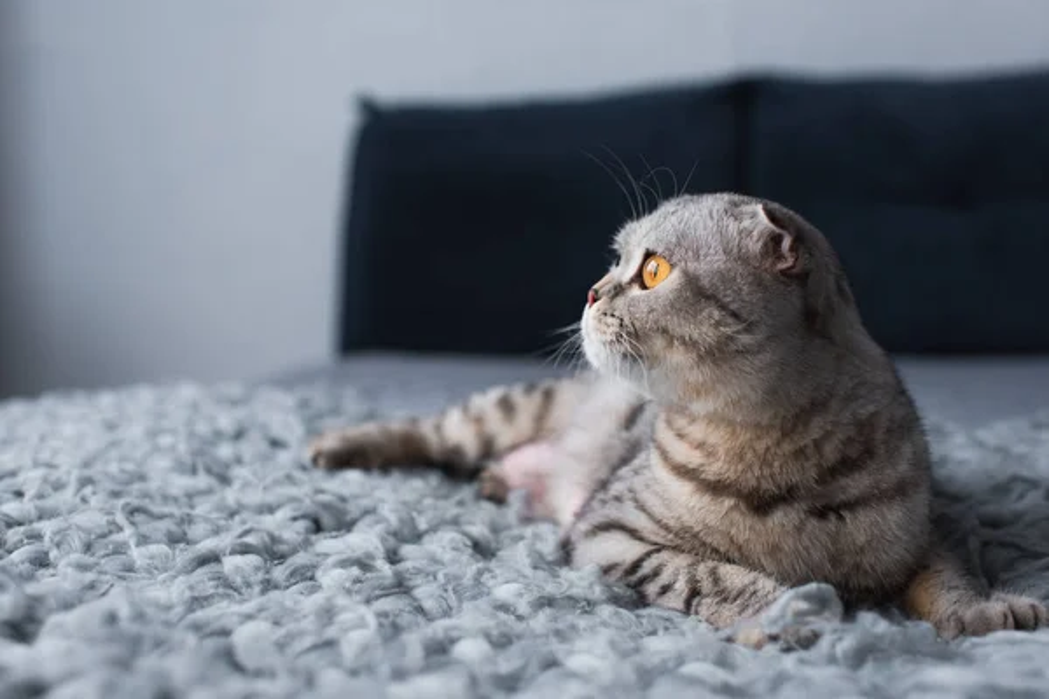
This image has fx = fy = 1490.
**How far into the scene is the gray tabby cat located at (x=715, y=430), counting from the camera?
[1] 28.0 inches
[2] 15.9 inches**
[1]

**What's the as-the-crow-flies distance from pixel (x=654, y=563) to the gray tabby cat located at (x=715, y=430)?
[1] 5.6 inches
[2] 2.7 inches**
[2]

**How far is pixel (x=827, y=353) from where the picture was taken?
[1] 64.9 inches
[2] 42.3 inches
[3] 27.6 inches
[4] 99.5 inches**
[3]

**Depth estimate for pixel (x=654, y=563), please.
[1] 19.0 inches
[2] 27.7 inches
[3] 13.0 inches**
[2]

